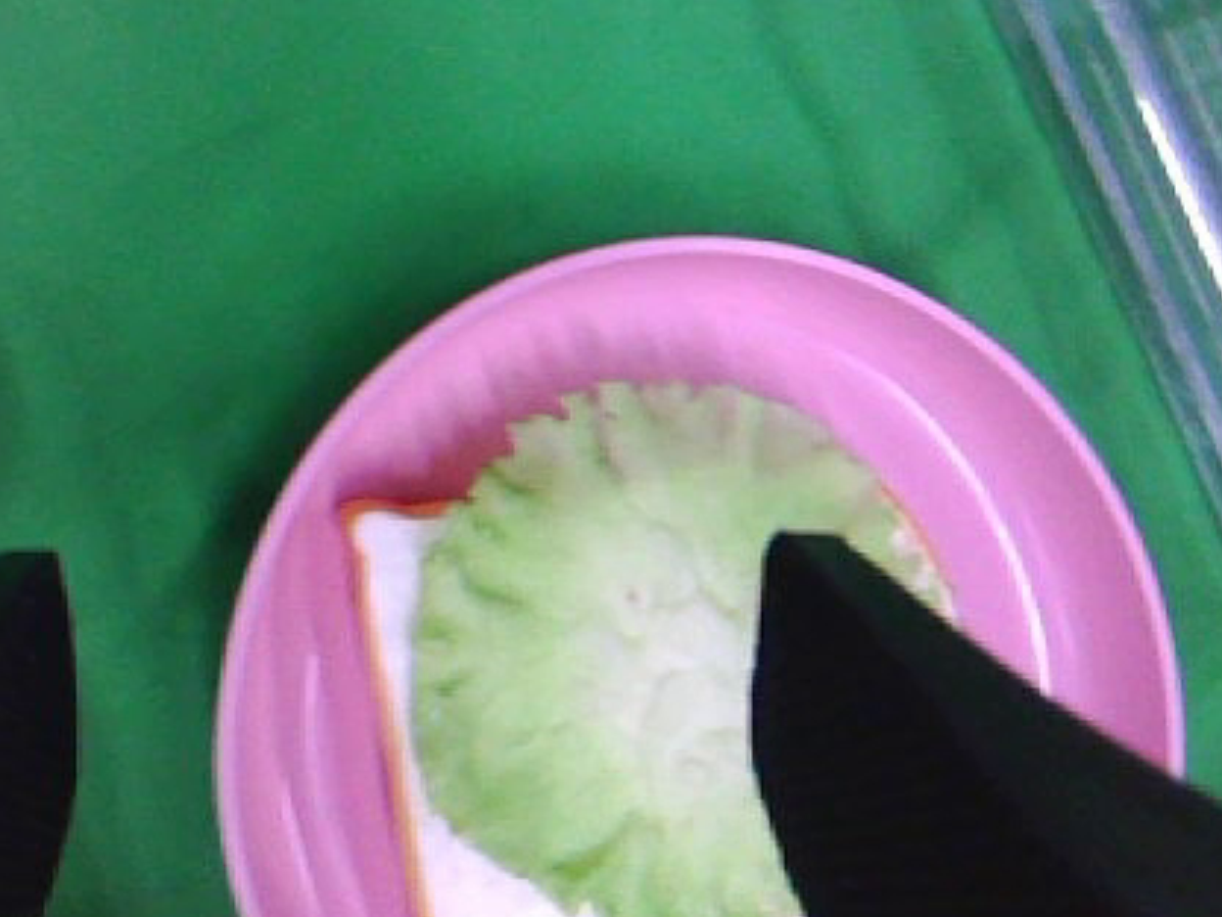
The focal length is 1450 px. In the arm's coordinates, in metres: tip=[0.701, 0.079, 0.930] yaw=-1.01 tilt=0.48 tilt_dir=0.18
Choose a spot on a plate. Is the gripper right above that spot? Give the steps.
Plate: pixel (994, 474)
Where the gripper would land: (211, 472)
Gap right in the picture ≈ 0.177 m
Gap up in the picture ≈ 0.002 m
Picture right, in the arm's axes = (cos(yaw), sin(yaw)) = (cos(-1.01), sin(-1.01)) = (0.532, -0.847)
Picture up, in the arm's axes = (-sin(yaw), cos(yaw)) = (0.847, 0.532)
Move = gap right × picture right + gap up × picture up = 0.177 × (0.532, -0.847) + 0.002 × (0.847, 0.532) = (0.096, -0.149) m
Goal = tip + move = (0.701, 0.079) + (0.096, -0.149) = (0.797, -0.070) m
Length of the move = √(0.096² + (-0.149)²) = 0.177 m
Lined up (within 0.02 m)? 0.177 ≥ 0.02, so no
